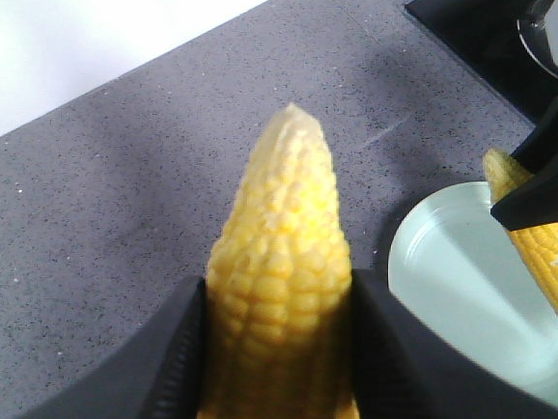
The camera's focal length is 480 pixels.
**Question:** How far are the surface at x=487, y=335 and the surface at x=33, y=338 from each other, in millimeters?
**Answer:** approx. 377 mm

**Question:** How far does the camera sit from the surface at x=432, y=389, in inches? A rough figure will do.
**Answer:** approx. 3 in

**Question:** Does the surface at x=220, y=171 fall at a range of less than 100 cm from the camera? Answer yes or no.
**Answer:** yes

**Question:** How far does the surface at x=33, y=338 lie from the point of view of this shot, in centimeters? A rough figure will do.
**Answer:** approx. 41 cm

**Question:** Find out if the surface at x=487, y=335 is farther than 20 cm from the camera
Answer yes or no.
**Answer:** yes

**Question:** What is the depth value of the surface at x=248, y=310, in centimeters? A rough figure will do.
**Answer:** approx. 10 cm

